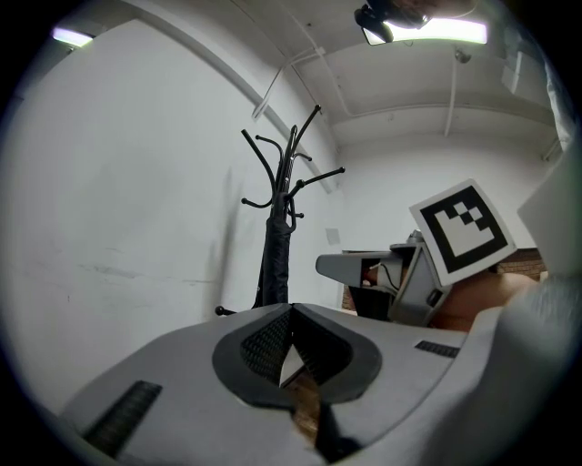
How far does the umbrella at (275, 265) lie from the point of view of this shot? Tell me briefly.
Estimated at 32.2 cm.

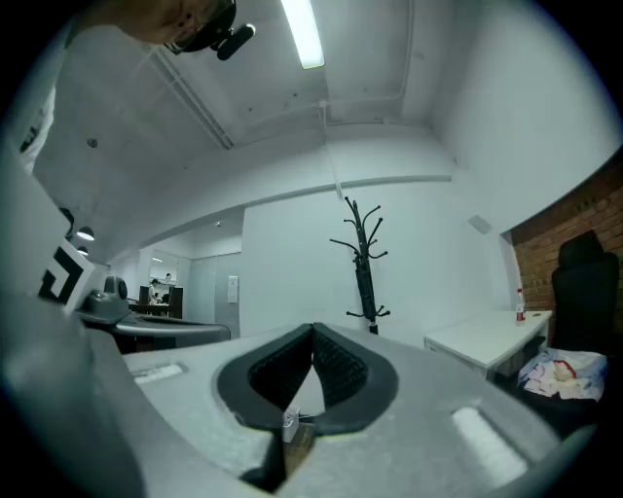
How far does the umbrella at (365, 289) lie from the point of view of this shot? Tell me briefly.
Estimated at 76.9 cm.

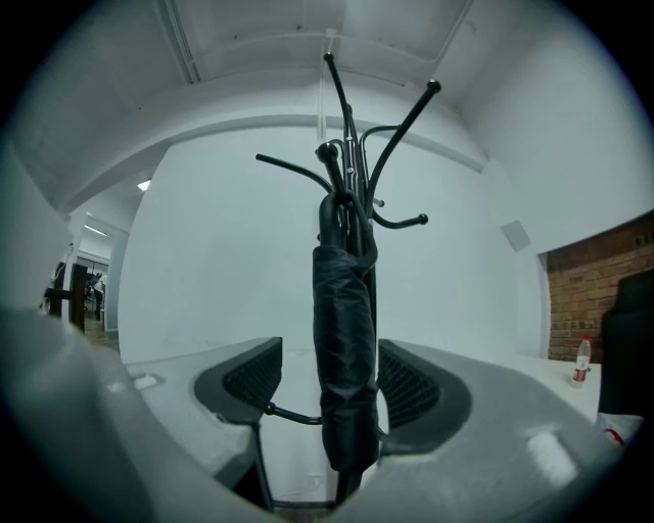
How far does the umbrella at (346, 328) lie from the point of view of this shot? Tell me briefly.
Estimated at 13.6 cm.

